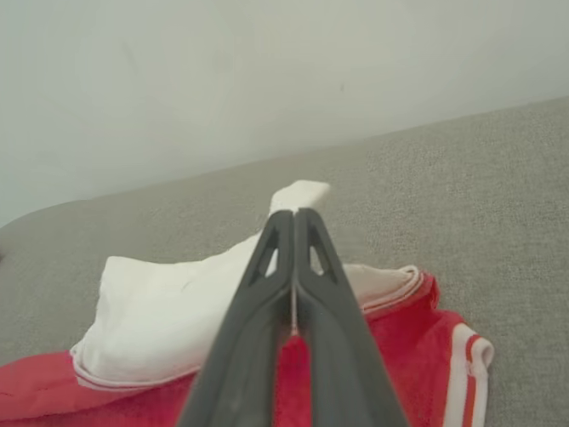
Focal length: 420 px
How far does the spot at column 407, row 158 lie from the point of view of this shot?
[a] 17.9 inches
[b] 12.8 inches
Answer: [b]
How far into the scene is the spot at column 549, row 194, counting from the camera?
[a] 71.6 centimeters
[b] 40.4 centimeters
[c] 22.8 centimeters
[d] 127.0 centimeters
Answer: [c]
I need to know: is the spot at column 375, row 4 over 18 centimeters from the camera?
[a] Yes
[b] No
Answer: [a]
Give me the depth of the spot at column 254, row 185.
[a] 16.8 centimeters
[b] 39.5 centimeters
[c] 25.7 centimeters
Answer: [b]
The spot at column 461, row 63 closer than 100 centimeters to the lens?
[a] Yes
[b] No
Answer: [a]
